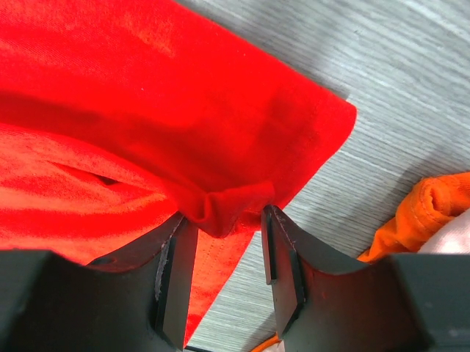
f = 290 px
If the photo were mistakenly rotated 180 degrees and then flipped top-to-bottom, which side of centre would the orange cloth at (438,199) be on, left or right? Left
To grab the red cloth at (142,114), should the gripper move toward the left or right side of the image? Left
Would turning the camera left swing it away from or toward the red cloth at (142,114)? Toward
